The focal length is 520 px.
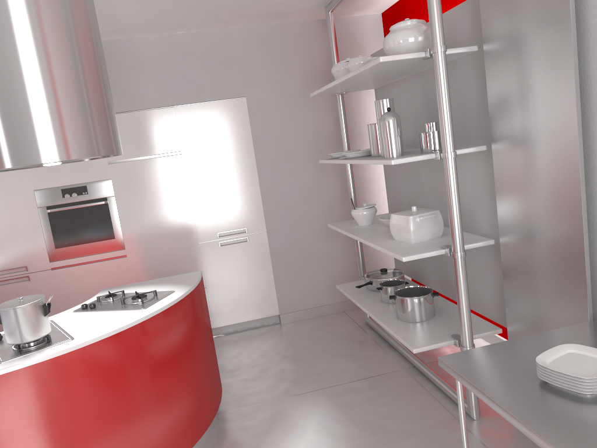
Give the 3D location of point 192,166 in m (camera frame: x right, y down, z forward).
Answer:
(-0.90, -0.48, 4.37)

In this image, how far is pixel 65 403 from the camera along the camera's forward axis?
217cm

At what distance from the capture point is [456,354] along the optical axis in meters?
2.03

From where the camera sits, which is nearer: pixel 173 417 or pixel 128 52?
pixel 173 417

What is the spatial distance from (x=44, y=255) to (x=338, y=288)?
2.40 metres

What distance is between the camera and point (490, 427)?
2686 millimetres

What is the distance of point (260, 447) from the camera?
2.80m

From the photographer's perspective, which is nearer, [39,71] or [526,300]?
[39,71]

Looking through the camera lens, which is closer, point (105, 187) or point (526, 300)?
point (526, 300)

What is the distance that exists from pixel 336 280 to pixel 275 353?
101 cm

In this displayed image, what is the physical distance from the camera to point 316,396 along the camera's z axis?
3267mm

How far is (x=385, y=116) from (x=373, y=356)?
1.80 metres

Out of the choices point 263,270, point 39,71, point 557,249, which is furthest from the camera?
point 263,270

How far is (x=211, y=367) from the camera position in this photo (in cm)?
306

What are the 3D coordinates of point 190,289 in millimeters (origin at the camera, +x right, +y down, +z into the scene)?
(-600, 364, 2866)

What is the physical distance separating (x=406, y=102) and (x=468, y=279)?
1.33m

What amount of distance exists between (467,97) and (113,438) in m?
2.51

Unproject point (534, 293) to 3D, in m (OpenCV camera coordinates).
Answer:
(1.14, 0.33, 2.49)

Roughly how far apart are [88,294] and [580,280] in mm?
3650

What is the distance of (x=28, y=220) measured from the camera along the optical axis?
4.14 meters

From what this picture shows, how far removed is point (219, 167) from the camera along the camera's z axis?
441 centimetres

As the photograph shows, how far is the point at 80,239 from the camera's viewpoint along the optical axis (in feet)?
13.9

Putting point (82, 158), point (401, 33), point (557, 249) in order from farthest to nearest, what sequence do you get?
point (401, 33), point (82, 158), point (557, 249)
